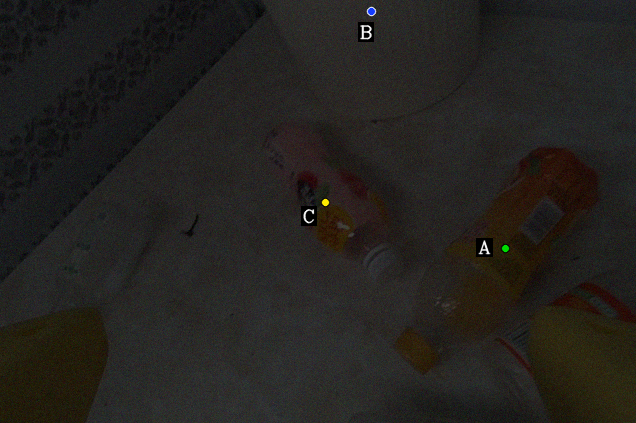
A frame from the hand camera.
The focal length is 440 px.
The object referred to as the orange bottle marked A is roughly 20.0 cm long.
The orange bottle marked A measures 5.6 cm across.
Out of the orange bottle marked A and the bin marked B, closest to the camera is the orange bottle.
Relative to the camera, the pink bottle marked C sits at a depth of 39.4 cm.
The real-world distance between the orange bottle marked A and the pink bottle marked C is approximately 15.1 cm.
